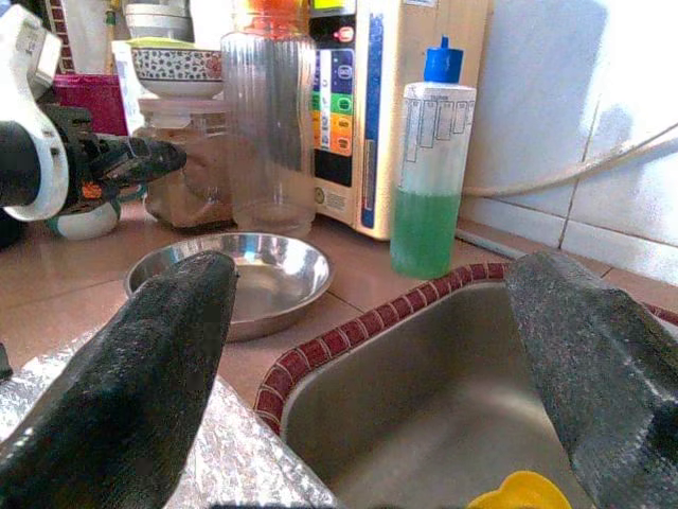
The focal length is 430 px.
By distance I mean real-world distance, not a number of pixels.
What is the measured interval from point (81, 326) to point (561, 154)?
474mm

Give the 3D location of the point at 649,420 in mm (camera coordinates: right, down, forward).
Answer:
(42, 23, 57)

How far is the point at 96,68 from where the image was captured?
0.762m

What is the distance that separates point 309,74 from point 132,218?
273 millimetres

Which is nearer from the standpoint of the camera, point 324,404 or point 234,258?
point 324,404

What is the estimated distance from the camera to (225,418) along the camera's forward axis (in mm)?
214

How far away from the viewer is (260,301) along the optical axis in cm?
34.4

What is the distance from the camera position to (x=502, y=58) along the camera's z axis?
47.0 cm

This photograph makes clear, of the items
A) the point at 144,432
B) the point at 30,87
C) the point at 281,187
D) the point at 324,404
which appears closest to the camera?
the point at 144,432

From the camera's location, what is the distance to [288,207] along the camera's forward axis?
46.0 cm

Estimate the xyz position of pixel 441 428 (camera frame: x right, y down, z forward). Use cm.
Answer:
(9.8, 17.2, 40.4)

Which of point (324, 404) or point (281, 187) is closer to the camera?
point (324, 404)

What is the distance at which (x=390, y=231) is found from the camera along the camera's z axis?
0.418 m

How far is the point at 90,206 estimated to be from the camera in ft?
0.899

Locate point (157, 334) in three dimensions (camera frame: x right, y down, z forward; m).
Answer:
(-0.028, 0.013, 0.065)

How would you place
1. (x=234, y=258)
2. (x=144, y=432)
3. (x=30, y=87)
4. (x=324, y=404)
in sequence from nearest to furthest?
(x=144, y=432), (x=30, y=87), (x=324, y=404), (x=234, y=258)

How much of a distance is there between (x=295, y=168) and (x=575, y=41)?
30.5 cm

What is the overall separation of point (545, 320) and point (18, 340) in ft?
1.119

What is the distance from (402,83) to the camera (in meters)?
0.371

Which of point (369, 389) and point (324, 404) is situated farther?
point (369, 389)

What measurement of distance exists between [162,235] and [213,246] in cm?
11.0

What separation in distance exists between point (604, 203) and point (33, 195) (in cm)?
48.3

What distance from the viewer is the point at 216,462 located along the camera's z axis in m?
0.191
